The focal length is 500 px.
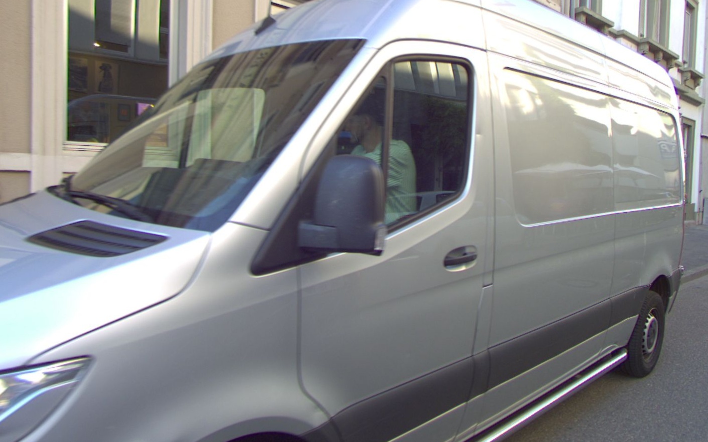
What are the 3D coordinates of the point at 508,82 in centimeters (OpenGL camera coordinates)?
(77, 67, -249)

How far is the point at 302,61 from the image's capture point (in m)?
1.80

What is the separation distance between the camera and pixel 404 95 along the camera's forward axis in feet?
7.04

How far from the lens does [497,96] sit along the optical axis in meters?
2.38

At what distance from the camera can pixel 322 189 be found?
1682 millimetres

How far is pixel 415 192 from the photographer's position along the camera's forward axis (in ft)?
7.85

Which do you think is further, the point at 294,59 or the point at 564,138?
the point at 564,138

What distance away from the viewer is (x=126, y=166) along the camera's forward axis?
112 inches

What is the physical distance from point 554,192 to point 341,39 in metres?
1.53

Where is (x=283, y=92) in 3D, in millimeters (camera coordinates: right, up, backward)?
(-241, 426, -1687)

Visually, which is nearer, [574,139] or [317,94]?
[317,94]

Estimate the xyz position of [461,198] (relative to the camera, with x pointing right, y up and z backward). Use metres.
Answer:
(0.45, 0.09, -2.13)

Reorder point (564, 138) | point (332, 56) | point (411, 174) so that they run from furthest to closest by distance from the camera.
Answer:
1. point (564, 138)
2. point (411, 174)
3. point (332, 56)

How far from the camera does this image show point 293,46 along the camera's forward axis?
205 cm

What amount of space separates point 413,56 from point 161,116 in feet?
5.89

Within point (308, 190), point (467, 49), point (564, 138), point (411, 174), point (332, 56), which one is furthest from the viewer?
point (564, 138)

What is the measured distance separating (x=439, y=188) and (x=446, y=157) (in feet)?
0.50

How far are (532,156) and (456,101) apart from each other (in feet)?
1.77

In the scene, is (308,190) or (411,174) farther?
(411,174)

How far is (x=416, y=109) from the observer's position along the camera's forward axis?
229cm

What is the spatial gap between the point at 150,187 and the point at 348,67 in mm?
832

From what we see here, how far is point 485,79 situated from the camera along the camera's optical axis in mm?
2312

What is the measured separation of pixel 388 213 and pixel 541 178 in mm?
908
